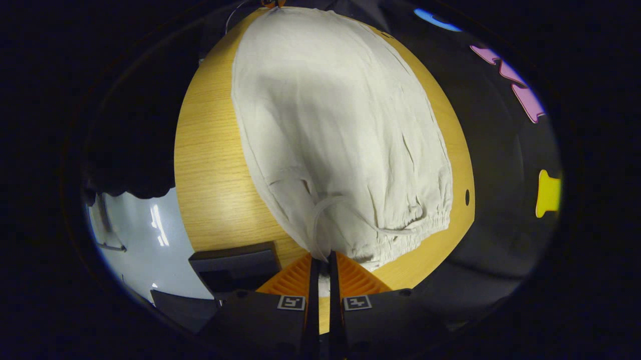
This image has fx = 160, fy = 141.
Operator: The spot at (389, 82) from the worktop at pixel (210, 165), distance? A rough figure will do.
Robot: roughly 10in
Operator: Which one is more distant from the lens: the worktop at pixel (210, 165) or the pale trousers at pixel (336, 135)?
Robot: the pale trousers
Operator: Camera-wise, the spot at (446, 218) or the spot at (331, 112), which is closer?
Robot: the spot at (331, 112)
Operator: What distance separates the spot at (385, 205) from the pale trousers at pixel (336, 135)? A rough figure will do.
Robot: roughly 4in
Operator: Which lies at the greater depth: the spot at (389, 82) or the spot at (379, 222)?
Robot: the spot at (389, 82)
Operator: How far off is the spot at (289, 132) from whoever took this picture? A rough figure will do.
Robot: roughly 5in
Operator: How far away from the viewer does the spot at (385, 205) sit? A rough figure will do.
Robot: roughly 6in
